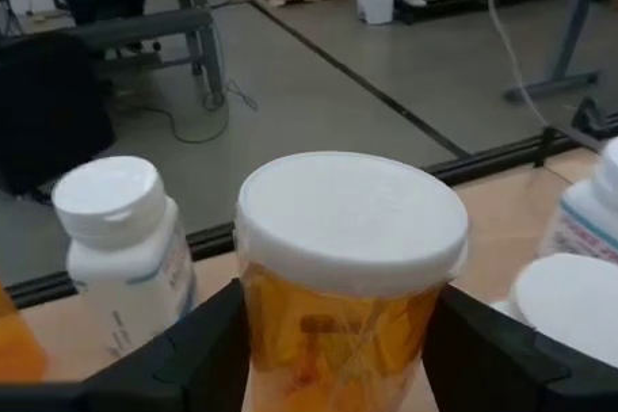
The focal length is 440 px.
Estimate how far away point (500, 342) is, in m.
0.071
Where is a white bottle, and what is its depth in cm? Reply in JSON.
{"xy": [129, 260], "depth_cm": 16.7}
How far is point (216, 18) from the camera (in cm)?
408.5
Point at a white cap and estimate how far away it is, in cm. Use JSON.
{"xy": [353, 222], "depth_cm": 8.3}
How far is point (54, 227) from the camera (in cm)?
185.6
